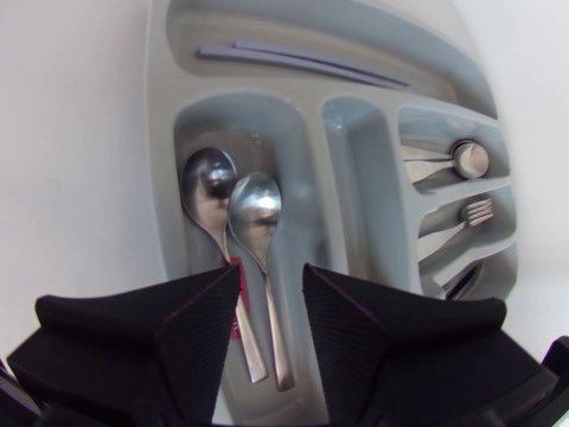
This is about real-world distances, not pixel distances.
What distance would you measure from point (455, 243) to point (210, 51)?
25.5 cm

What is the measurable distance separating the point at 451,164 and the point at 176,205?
0.257 metres

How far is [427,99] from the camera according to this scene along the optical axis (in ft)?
0.495

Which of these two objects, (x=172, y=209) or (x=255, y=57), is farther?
(x=255, y=57)

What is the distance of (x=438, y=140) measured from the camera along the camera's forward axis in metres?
0.229

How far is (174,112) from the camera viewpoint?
0.093 meters

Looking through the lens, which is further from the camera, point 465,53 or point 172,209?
point 465,53

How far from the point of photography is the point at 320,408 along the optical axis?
12.7 cm

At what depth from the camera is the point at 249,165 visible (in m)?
0.133

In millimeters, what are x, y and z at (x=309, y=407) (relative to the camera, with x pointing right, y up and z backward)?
(16, -117, -131)

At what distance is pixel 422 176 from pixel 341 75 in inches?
4.30

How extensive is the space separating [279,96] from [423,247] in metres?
0.168

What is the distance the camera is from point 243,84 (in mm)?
103

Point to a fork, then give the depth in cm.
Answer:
(475,211), 24.9 cm

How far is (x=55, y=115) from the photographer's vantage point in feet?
0.306

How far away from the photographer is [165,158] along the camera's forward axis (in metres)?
0.091

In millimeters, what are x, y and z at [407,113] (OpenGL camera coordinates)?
(79, 62, -150)

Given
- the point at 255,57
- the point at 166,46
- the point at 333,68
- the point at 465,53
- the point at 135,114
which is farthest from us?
the point at 465,53
